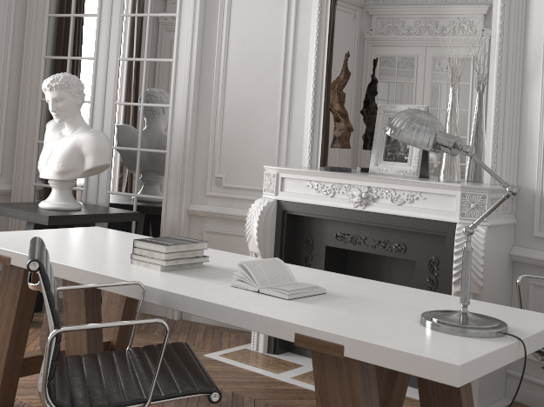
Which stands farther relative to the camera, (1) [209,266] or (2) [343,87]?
(2) [343,87]

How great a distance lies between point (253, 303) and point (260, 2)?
3.12 metres

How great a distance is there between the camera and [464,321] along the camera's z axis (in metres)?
2.48

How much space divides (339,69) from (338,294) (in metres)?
2.35

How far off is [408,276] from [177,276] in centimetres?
201

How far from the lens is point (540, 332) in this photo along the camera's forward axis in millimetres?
2573

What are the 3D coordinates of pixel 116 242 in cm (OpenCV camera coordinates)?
(-77, 19, 386)

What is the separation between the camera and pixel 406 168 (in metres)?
4.59

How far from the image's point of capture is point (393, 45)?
4693mm

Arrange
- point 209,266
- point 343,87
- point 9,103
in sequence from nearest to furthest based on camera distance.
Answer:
point 209,266, point 343,87, point 9,103

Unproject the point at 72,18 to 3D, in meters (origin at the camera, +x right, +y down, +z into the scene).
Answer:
(-1.55, -1.42, 5.81)

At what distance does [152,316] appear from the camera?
5.59m

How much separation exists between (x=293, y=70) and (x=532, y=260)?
78.6 inches

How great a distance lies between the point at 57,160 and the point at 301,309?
292cm

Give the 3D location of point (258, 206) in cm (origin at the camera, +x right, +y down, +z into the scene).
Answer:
(-8, 2, 480)

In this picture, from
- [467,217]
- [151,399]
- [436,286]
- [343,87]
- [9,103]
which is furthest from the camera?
[9,103]

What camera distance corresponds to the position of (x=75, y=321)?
3.73 meters

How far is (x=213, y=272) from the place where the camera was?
320 centimetres

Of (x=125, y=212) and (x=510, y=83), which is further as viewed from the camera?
(x=125, y=212)

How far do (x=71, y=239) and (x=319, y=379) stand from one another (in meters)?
1.81

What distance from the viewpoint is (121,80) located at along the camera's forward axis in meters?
5.67

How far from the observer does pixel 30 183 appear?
19.8 feet

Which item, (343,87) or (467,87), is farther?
(343,87)
